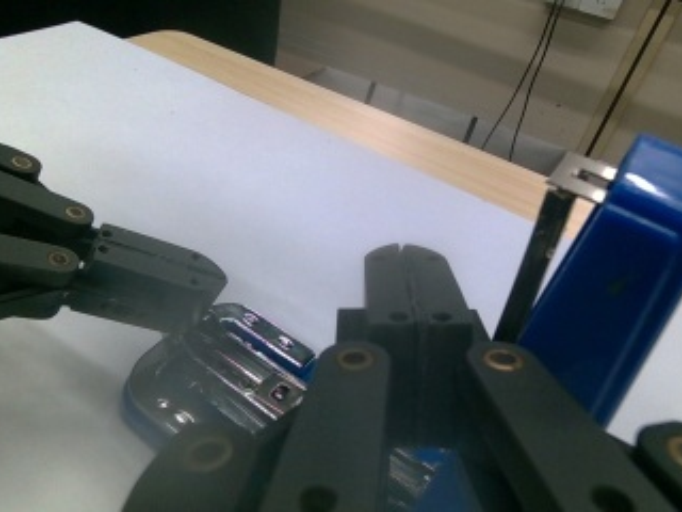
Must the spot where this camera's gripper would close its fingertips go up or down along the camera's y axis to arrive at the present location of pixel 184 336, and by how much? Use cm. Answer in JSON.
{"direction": "down", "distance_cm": 2.1}

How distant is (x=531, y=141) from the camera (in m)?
1.315

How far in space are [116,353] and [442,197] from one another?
193 millimetres

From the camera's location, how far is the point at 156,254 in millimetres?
141

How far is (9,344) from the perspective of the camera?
0.180 m

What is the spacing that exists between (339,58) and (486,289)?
1.385 m

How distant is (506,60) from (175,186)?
1198 mm

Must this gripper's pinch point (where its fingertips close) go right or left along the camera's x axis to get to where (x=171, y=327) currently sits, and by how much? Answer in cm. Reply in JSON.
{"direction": "left", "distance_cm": 6.8}

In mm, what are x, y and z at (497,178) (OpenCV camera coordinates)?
(120, -59, 348)

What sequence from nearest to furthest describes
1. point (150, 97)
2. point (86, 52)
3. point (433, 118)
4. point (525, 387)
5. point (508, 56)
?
1. point (525, 387)
2. point (150, 97)
3. point (86, 52)
4. point (508, 56)
5. point (433, 118)

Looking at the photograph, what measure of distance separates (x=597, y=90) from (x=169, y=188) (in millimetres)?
1240

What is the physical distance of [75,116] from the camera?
0.305 metres

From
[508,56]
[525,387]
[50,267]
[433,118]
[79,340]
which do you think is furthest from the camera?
[433,118]

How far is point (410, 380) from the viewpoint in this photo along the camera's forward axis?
0.223 ft

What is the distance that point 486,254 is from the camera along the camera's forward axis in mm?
247

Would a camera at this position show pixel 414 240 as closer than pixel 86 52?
Yes

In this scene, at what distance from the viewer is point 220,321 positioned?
0.571 ft

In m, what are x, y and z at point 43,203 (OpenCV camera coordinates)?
(-0.083, -0.015, 0.133)

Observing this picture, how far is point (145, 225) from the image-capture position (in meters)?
0.237

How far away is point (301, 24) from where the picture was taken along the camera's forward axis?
4.780 feet

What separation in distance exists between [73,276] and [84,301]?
12 mm

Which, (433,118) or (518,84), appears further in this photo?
(433,118)

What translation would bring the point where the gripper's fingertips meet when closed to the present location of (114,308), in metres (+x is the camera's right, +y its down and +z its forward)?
(-0.081, 0.009, 0.027)

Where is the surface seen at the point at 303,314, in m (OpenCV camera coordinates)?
(-0.016, 0.026, 0.205)

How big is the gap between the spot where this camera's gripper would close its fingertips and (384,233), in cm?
14.1

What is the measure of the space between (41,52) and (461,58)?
113.7 cm

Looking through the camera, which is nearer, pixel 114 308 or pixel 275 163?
pixel 114 308
